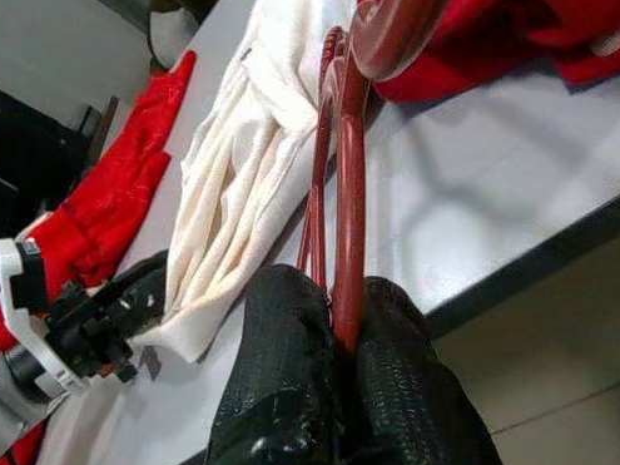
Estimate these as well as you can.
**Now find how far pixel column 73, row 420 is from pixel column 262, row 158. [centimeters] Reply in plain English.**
29.9 centimetres

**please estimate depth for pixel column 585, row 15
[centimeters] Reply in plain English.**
Maybe 14.5 centimetres.

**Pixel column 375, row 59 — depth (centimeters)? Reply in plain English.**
Pixel column 375, row 59 sits about 6.7 centimetres away.

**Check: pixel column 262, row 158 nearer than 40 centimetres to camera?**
Yep.

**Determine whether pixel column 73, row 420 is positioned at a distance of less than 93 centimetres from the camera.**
Yep.

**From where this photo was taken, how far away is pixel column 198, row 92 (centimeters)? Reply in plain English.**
That's 58.6 centimetres.

